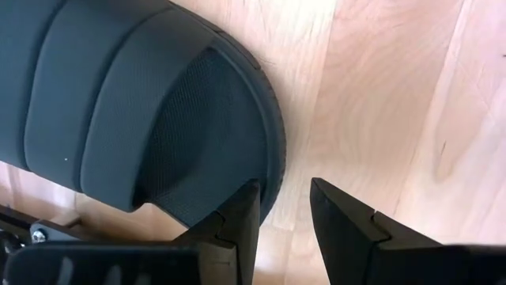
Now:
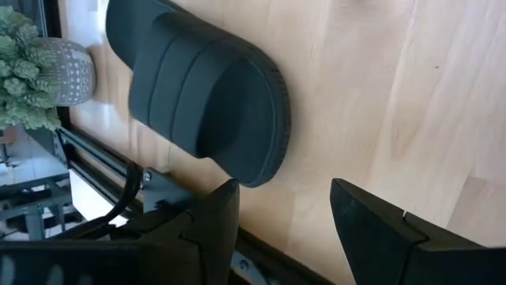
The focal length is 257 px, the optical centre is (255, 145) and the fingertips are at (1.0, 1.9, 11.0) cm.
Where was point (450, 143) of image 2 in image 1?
out of view
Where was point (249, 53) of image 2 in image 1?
[217, 39]
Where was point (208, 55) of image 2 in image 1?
[147, 39]
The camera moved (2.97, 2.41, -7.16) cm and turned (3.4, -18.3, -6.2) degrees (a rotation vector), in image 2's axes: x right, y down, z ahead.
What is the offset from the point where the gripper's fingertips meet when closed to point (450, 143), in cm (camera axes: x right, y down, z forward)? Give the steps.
Match in image 1: out of view, so can't triangulate
Estimated depth ≈ 13.2 cm
Right of the camera ≈ 10.2 cm
Down from the camera ≈ -0.1 cm
From the fingertips = (right, down, depth) - fingertips = (10.2, -0.1, 13.2) - (1.0, 1.9, 11.0) = (9.2, -2.0, 2.2) cm
Between the fingers? no
